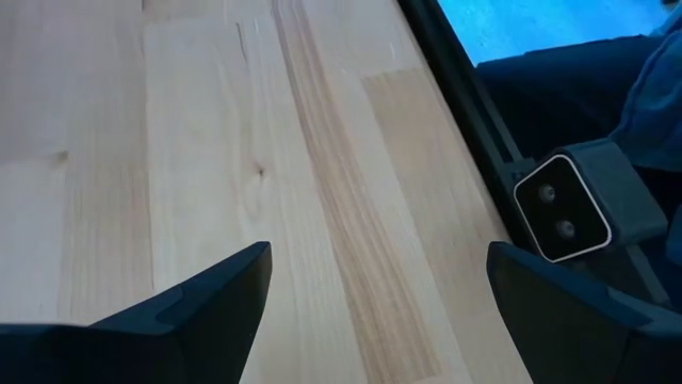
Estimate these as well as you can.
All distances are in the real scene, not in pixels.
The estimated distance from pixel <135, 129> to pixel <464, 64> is 0.219 meters.
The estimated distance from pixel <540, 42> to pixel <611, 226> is 1.468 meters.
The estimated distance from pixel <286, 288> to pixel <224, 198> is 0.063 meters.
